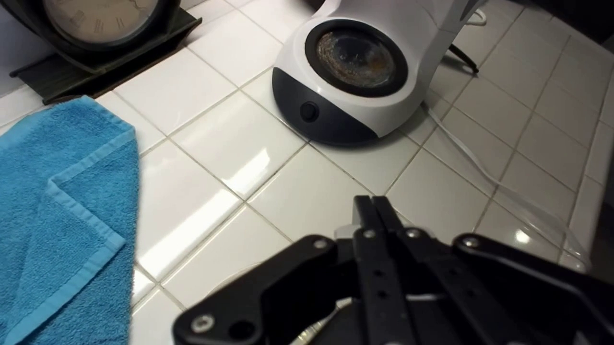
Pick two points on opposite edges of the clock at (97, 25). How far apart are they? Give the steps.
True span ~ 10.2 cm
Edge pixels: (52, 25), (149, 25)
Span in pixels = 149 - 52 = 97 px
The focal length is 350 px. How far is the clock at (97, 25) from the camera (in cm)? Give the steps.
Distance from the camera = focal length * true span / span in pixels = 350 * 10.2 / 97 = 36.8 cm
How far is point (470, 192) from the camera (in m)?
0.455
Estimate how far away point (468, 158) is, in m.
0.486
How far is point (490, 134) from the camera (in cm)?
52.4
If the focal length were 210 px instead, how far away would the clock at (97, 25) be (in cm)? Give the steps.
Distance from the camera = focal length * true span / span in pixels = 210 * 10.2 / 97 = 22.1 cm
